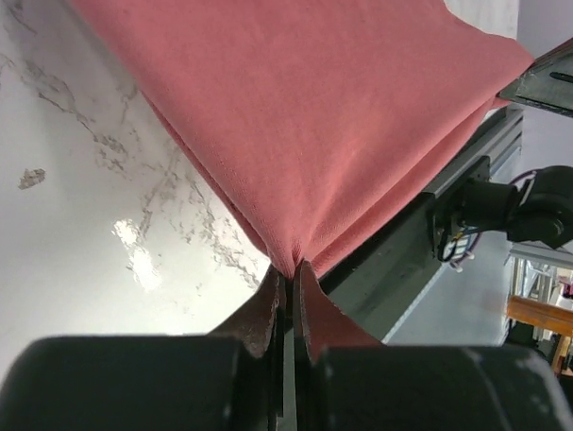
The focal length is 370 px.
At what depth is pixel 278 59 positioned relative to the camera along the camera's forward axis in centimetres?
18.3

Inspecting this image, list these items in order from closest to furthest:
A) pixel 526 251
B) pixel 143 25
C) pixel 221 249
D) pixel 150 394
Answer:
pixel 150 394
pixel 143 25
pixel 221 249
pixel 526 251

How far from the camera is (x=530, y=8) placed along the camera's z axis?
59.6 cm

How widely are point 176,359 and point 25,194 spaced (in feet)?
0.52

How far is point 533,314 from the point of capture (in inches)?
33.34

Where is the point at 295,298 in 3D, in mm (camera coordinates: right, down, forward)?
(3, 23, 101)

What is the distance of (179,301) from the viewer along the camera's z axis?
0.22 metres

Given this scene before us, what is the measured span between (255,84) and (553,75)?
0.23 meters

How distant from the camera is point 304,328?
8.0 cm

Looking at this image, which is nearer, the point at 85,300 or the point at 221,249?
the point at 85,300

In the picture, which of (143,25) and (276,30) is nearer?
(143,25)

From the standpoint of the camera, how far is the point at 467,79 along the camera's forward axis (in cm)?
22.3

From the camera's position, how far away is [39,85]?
0.494ft

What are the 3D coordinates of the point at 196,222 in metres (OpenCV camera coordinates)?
(-0.052, 0.004, 0.216)

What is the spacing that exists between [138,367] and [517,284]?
43.45 inches

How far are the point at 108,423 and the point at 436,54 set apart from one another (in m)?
0.25

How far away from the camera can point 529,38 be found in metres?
0.62

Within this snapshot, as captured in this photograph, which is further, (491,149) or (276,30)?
(491,149)

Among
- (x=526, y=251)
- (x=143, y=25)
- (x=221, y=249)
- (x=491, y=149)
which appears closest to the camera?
(x=143, y=25)

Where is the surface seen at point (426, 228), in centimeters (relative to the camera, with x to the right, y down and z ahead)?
(17.1, 1.6, 44.7)

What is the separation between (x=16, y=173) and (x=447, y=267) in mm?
515

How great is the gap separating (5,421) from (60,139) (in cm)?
15.7

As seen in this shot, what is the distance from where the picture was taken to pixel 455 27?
249mm
